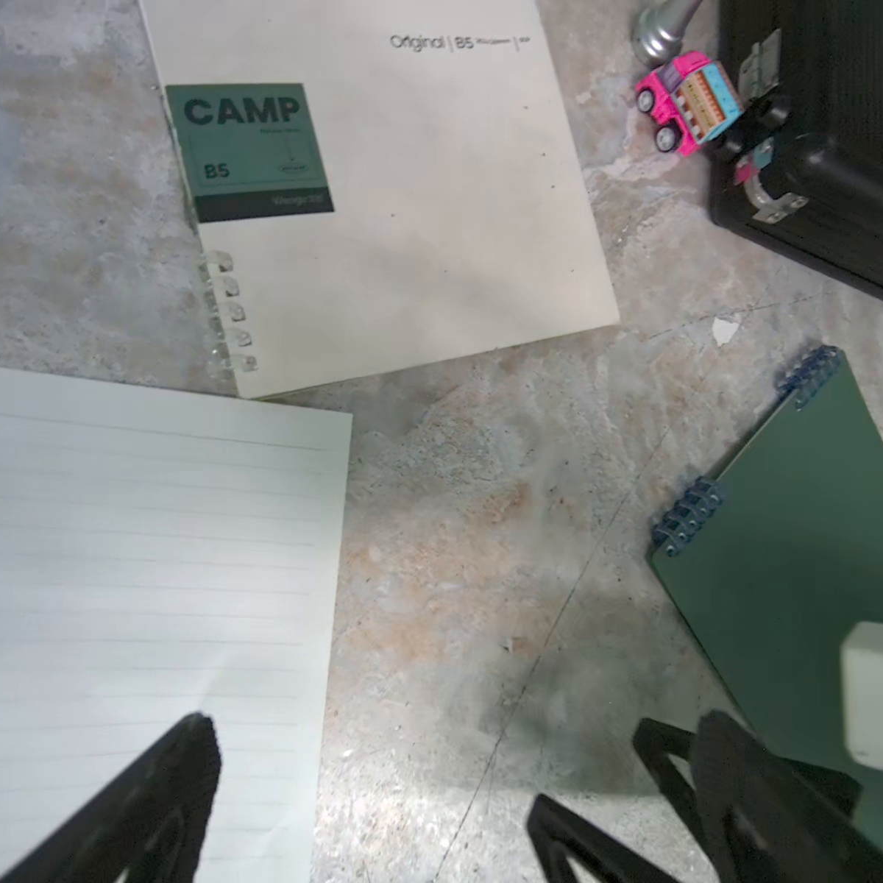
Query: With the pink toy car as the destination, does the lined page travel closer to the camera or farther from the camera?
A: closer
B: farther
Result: B: farther
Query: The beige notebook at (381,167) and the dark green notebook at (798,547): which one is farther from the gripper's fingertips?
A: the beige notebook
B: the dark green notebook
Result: B: the dark green notebook
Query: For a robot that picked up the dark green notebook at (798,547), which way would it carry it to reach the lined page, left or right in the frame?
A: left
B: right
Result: A: left
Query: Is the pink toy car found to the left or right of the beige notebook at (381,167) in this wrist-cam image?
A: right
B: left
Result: A: right
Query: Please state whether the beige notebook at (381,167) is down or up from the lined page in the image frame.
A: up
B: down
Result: A: up
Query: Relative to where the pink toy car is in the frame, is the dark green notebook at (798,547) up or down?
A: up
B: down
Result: B: down
